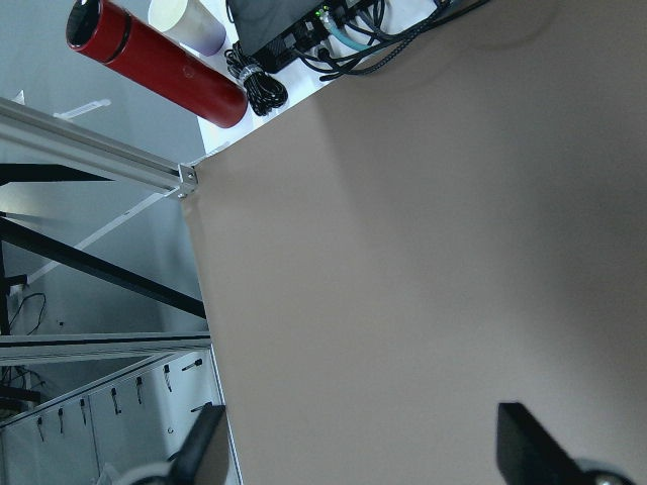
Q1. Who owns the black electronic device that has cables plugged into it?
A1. The photo does not show who owns the device, so this cannot be determined.

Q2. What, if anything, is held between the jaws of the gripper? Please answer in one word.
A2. Nothing

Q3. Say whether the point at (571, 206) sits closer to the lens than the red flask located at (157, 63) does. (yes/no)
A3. yes

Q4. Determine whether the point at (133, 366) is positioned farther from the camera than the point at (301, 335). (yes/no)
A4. yes

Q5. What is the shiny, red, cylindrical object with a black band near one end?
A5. It appears to be a flask or insulated bottle.

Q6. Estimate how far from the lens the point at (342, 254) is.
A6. Roughly 0.483m.

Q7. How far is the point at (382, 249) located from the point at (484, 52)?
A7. They're about 0.209m apart.

